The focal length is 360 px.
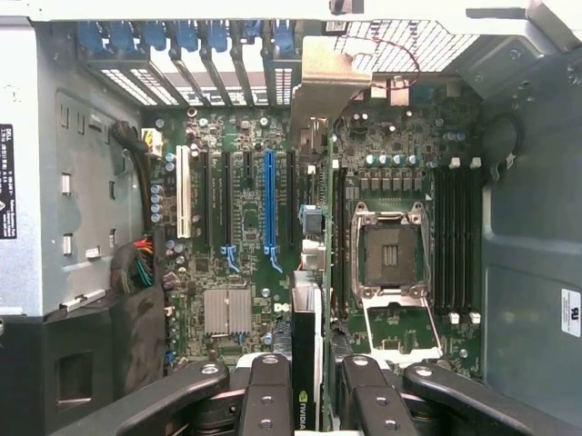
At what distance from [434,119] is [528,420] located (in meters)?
0.318

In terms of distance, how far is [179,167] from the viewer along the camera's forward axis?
33.4cm

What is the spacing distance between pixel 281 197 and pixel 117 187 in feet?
0.471

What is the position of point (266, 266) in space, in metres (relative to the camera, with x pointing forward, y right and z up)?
(0.348, -0.023, -0.043)

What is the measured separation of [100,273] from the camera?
0.265 m

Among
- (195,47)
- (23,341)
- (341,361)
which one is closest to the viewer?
(341,361)

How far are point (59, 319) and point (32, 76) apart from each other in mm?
139

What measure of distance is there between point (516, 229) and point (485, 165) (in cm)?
7.3

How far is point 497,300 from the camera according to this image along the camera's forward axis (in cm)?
32.7

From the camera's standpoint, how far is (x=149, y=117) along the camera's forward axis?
34.2 cm

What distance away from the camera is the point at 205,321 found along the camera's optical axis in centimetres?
34.3

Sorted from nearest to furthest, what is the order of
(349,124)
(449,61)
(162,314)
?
1. (449,61)
2. (162,314)
3. (349,124)

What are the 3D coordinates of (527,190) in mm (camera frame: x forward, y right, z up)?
(289, 194, 26)

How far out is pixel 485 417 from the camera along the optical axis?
0.082 meters

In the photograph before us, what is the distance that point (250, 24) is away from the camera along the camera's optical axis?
225 millimetres

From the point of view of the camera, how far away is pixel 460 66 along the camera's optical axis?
29.0cm

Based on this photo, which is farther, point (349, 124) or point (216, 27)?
point (349, 124)

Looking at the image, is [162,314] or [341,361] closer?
[341,361]

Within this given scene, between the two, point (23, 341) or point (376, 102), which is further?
point (376, 102)

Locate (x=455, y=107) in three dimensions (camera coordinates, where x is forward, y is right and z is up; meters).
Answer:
(0.347, 0.161, 0.112)

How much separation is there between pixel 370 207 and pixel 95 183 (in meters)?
0.238

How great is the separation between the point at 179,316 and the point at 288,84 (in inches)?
9.32

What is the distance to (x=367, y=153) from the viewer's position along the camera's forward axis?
1.137 ft
